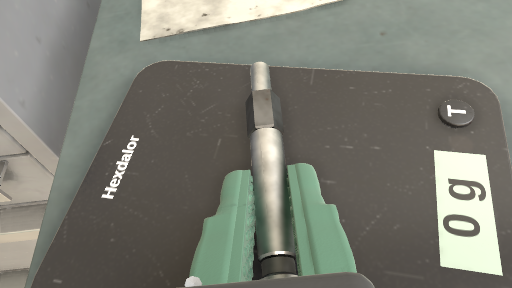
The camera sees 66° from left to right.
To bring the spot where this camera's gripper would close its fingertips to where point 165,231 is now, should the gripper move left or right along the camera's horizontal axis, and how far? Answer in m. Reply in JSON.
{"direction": "left", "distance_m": 0.051}

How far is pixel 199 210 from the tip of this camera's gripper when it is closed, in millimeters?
48

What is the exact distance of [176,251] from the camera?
18.6cm

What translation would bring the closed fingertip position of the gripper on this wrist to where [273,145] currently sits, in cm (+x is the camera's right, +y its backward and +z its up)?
(0.1, -0.2, 1.7)

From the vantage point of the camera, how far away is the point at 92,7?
515 mm

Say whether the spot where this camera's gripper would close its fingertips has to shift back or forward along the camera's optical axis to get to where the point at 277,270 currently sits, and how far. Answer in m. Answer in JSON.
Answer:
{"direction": "back", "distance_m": 0.029}

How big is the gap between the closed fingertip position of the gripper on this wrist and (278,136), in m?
0.02

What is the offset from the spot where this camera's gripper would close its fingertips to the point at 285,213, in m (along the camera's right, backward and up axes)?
(0.005, 0.016, -0.009)

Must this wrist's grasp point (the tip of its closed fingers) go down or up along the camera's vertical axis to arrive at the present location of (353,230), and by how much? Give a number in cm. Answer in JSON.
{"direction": "down", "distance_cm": 2.3}

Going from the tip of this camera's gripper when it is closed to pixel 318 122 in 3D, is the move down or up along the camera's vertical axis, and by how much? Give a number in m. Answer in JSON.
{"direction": "up", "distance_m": 0.029}

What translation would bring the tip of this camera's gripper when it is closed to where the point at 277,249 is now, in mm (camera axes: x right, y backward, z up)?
(1, 26, -21)

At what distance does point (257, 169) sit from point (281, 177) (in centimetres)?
1.1

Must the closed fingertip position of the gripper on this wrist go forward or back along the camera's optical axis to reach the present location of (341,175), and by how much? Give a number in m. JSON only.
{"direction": "forward", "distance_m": 0.031}

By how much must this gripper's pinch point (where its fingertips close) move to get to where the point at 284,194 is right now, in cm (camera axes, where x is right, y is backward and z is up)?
(0.5, 1.1, -0.3)

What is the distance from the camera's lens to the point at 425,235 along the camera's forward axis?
176 millimetres

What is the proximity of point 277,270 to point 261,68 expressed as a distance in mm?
103

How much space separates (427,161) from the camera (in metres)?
0.20

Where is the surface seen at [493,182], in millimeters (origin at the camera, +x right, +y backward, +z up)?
(113, -187, -18)

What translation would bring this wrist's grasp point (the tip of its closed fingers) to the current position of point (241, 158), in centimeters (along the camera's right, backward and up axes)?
(-1.4, -4.4, 1.0)
